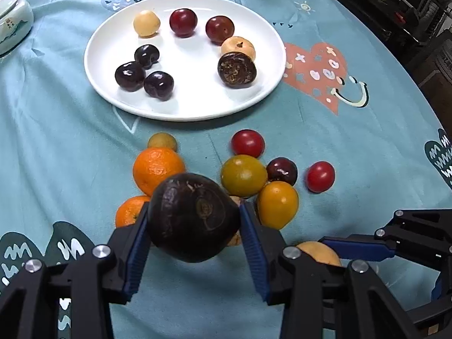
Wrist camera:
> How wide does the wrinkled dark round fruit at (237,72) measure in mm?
Edge to edge, the wrinkled dark round fruit at (237,72) spans 42 mm.
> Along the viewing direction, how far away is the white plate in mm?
The white plate is at a depth of 262 mm.
